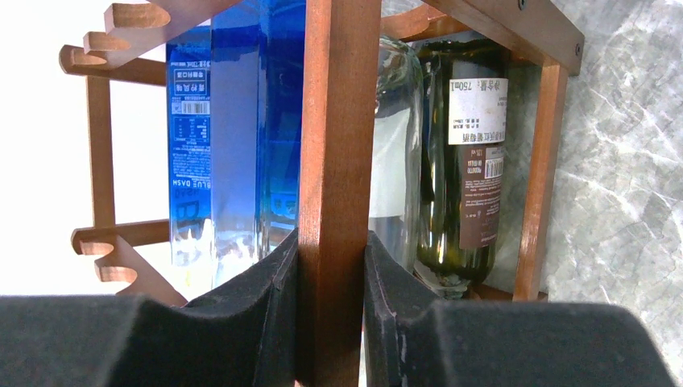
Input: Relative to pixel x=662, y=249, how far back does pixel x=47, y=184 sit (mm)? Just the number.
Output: 302
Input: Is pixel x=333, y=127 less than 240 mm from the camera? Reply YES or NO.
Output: YES
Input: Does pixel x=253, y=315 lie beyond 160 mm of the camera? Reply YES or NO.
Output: NO
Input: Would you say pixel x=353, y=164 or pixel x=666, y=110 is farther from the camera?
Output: pixel x=666, y=110
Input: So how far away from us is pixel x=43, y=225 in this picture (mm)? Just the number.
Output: 563
